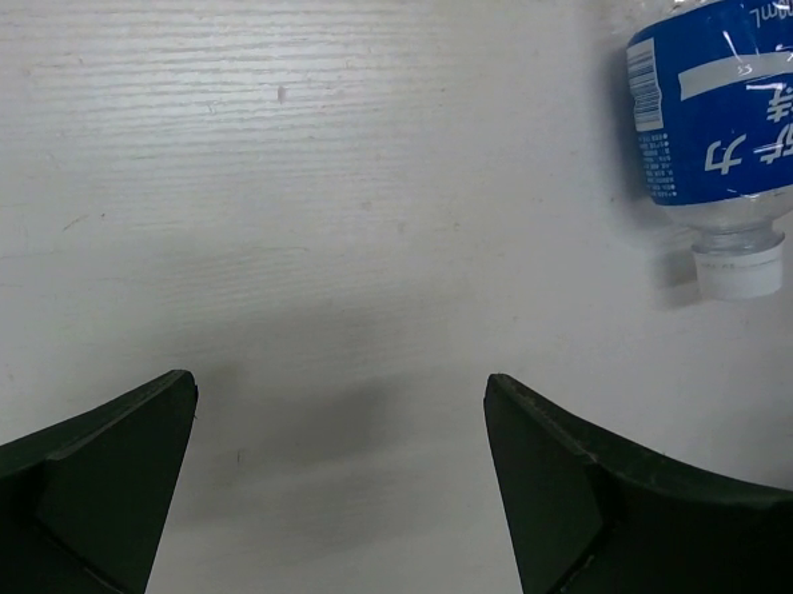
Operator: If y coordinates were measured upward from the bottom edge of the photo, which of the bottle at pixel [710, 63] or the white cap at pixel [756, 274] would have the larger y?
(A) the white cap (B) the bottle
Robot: (B) the bottle
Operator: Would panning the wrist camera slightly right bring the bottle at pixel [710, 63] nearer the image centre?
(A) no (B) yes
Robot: (B) yes
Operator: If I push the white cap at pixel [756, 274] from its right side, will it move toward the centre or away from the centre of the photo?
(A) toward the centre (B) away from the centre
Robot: (A) toward the centre
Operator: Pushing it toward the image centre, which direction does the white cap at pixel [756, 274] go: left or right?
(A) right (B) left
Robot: (B) left
